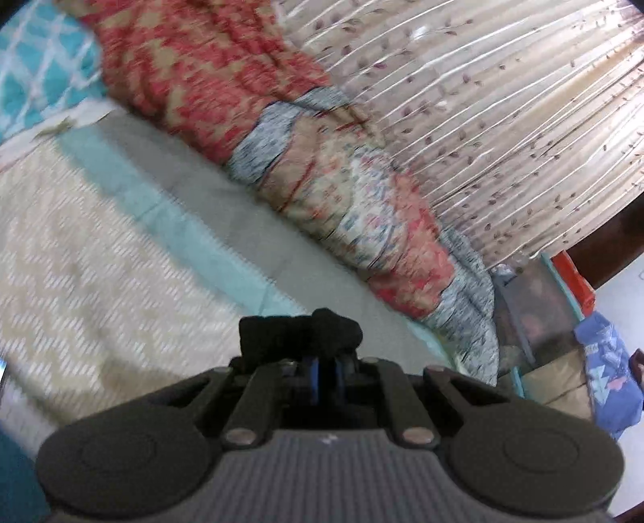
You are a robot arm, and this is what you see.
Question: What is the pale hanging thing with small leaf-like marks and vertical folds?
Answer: A curtain

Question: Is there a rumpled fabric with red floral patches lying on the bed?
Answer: Yes, a rumpled red patchwork fabric lies across the bed.

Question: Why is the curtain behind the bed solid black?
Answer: The curtain isn't black; it's a pale beige with small leaf-like patterns.

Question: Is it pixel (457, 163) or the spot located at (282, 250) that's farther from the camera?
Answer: Pixel (457, 163).

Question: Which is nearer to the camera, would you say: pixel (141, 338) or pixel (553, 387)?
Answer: Pixel (141, 338).

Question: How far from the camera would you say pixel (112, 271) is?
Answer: 27.3 cm.

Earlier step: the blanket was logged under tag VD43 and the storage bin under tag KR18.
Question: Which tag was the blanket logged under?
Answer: VD43

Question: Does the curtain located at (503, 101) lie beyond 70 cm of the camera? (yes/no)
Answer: Yes.

